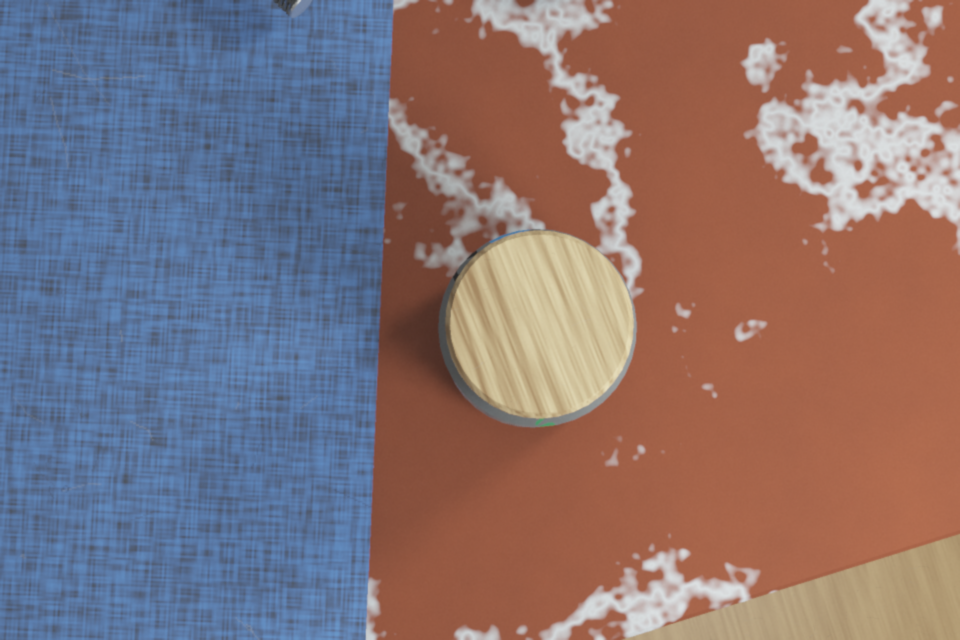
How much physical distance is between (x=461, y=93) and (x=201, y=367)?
0.568 feet

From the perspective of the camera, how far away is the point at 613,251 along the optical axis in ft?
2.132

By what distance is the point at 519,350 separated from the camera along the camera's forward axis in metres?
0.548

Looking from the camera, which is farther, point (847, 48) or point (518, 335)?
point (847, 48)

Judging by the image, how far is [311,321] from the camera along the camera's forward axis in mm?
647

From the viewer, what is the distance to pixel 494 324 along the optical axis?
54.9 centimetres

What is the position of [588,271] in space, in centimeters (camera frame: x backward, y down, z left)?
(-55.1, -1.9, -4.2)

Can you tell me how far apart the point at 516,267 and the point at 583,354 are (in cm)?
4.3

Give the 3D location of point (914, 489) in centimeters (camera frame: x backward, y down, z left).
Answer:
(-64.1, 7.7, -19.6)

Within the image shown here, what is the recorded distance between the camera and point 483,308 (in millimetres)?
550

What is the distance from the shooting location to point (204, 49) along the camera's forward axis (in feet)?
2.154

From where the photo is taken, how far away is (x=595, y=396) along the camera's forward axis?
0.548 meters

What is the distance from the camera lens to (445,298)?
56.9 centimetres

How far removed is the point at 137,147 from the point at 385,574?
22.6cm

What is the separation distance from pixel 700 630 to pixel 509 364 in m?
0.907

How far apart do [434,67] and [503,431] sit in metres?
0.171

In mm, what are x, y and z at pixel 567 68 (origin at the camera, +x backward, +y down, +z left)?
(-657, -116, -41)

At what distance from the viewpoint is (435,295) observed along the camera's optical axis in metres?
0.648

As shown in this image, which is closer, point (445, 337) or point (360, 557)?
point (445, 337)

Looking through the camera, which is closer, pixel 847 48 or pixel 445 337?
pixel 445 337

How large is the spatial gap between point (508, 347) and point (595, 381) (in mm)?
36
